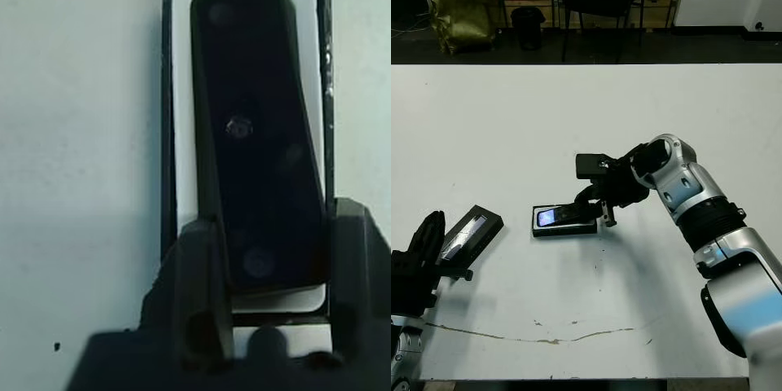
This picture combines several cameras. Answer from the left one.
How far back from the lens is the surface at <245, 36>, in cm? About 11.8 cm from the camera.
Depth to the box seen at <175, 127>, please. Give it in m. The depth is 0.120 m.
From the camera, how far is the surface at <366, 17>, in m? The depth is 0.146 m.
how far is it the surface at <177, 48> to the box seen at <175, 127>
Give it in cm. approx 2.2 cm
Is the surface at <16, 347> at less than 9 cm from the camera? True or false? false
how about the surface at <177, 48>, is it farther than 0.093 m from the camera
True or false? true
